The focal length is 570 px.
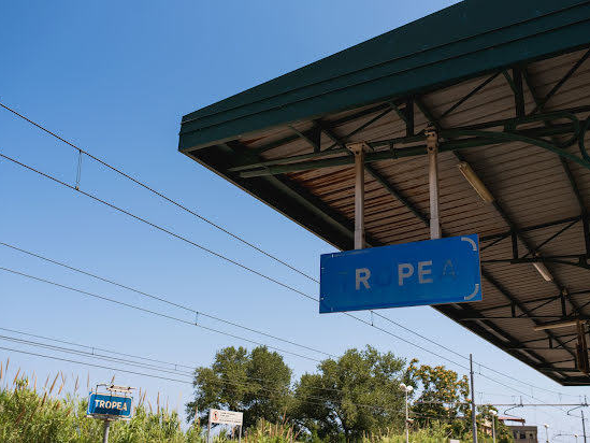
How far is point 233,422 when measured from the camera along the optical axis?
24.6 metres

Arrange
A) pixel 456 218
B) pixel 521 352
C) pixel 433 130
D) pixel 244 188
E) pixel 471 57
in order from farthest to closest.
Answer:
pixel 521 352, pixel 456 218, pixel 244 188, pixel 433 130, pixel 471 57

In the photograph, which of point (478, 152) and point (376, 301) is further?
point (478, 152)

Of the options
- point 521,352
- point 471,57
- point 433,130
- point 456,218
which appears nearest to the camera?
point 471,57

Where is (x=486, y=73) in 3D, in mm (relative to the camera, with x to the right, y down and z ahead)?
(1479, -1142, 4371)

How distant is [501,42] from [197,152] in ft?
10.7

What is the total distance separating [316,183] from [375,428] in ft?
170

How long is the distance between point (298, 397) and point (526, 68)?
58435mm

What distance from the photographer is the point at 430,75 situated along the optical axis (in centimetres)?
463

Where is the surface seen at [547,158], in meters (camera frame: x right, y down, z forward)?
(3.07, -0.76, 6.86)

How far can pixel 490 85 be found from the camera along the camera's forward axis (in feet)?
17.9

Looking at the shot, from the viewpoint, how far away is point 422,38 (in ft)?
15.7

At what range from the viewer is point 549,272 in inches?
439

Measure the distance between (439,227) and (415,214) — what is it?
3.22m

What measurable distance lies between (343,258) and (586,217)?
533cm

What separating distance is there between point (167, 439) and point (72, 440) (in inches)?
80.5

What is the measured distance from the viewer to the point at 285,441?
1169 cm

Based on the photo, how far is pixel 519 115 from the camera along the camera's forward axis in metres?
5.04

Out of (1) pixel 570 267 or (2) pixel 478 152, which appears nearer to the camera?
(2) pixel 478 152

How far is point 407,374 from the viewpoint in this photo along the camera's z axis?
60939mm

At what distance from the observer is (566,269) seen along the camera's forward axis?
437 inches

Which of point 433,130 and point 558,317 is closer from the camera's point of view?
point 433,130

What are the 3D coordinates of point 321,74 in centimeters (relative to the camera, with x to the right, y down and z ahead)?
(25, -137, 531)
